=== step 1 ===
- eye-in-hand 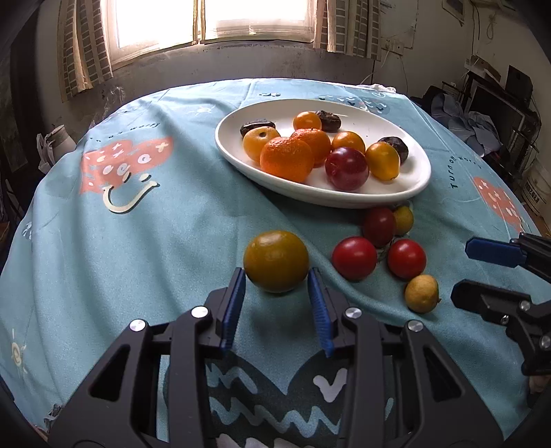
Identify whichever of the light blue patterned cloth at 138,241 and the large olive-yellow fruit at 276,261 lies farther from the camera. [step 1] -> That's the light blue patterned cloth.
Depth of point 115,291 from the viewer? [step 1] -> Maybe 11.3 cm.
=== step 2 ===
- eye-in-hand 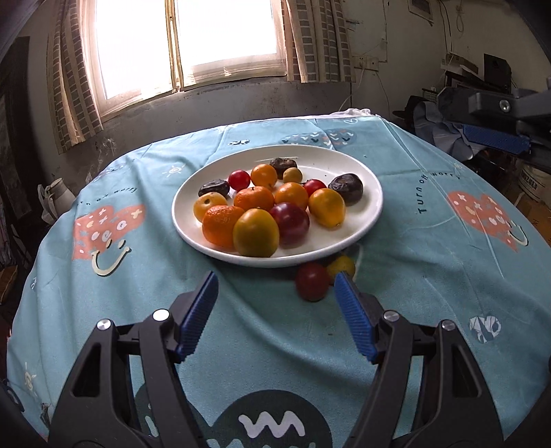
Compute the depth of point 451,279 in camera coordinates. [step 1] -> 13.1 cm or so.
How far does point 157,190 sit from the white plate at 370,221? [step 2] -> I'd say 30.3 cm.
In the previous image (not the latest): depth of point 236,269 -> It's roughly 11.3 cm from the lens.
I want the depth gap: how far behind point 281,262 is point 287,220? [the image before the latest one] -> Roughly 5.2 cm farther from the camera.
